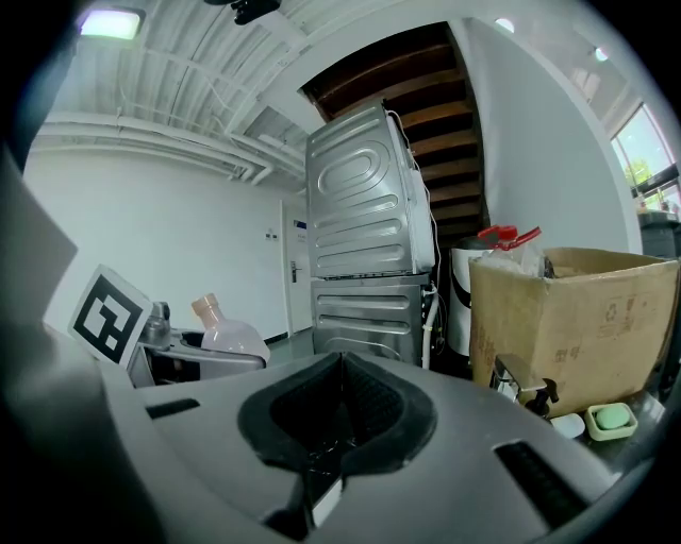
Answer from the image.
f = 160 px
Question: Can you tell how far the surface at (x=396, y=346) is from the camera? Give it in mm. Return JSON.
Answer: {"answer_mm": 542}

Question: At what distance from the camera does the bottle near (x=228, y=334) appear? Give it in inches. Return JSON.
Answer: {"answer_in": 5.7}

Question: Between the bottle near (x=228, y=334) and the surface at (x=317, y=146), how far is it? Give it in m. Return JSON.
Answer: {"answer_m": 0.932}

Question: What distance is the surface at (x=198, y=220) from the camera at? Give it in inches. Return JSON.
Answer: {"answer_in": 54.1}

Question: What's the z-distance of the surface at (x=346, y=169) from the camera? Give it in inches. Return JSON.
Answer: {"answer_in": 24.7}

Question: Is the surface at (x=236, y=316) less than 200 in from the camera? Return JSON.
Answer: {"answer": true}

